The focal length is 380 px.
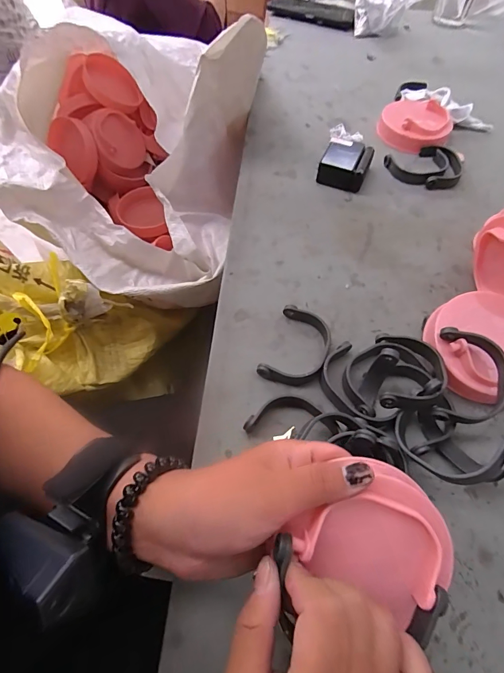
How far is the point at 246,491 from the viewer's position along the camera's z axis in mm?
183

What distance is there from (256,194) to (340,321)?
19.8cm

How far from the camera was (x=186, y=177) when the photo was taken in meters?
0.521

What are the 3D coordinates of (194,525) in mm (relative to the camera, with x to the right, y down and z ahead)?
(-28, 92, 178)

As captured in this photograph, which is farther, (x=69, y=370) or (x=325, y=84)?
(x=325, y=84)

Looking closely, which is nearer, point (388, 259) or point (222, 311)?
point (222, 311)

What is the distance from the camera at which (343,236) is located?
16.89 inches

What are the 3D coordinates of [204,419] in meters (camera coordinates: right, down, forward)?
(-0.040, 0.071, 0.315)

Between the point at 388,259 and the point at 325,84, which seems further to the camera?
the point at 325,84

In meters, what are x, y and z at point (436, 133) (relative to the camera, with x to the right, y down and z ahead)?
(0.240, -0.263, 0.511)

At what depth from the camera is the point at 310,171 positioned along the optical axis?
488 mm

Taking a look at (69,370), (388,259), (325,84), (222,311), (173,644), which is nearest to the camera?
(173,644)

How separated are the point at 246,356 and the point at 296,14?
2.431 feet

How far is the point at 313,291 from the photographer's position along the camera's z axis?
38.6 centimetres

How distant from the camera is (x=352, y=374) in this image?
0.335m

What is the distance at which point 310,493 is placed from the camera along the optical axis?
0.177 metres

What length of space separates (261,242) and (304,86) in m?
0.357

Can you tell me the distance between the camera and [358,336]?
1.167ft

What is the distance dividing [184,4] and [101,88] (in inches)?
29.57

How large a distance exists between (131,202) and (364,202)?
0.384 metres

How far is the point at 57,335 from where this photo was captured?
1.449ft

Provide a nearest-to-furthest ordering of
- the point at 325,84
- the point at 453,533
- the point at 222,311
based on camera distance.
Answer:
the point at 453,533
the point at 222,311
the point at 325,84

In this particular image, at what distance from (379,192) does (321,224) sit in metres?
0.100
